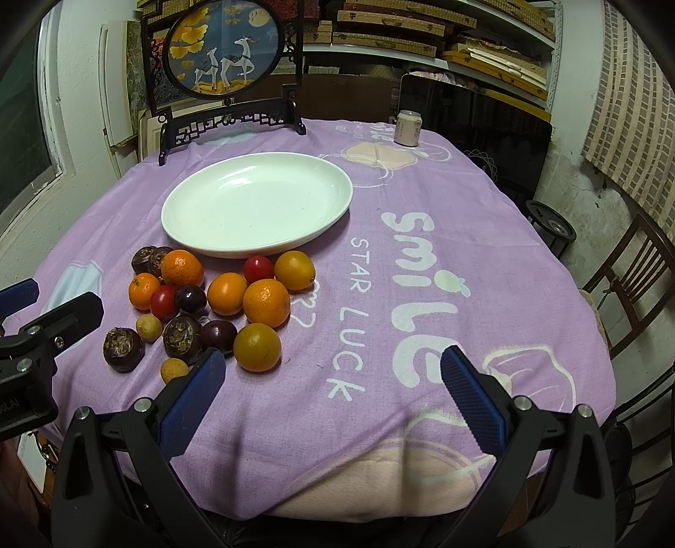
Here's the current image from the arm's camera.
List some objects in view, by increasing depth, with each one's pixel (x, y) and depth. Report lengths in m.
1. small yellow fruit: [172, 368], 0.154 m
2. brown water chestnut: [123, 349], 0.156 m
3. orange fruit: [257, 347], 0.168 m
4. brown water chestnut: [182, 339], 0.173 m
5. small yellow fruit: [149, 327], 0.179 m
6. red cherry tomato: [162, 306], 0.193 m
7. orange fruit: [267, 302], 0.195 m
8. orange fruit: [141, 288], 0.200 m
9. orange fruit: [225, 294], 0.203 m
10. orange fruit: [179, 268], 0.207 m
11. red cherry tomato: [256, 267], 0.225 m
12. orange fruit: [294, 269], 0.225 m
13. brown water chestnut: [157, 256], 0.228 m
14. brown water chestnut: [140, 261], 0.231 m
15. white oval plate: [269, 203], 0.336 m
16. beverage can: [408, 128], 0.548 m
17. black flat-screen television: [510, 143], 1.077 m

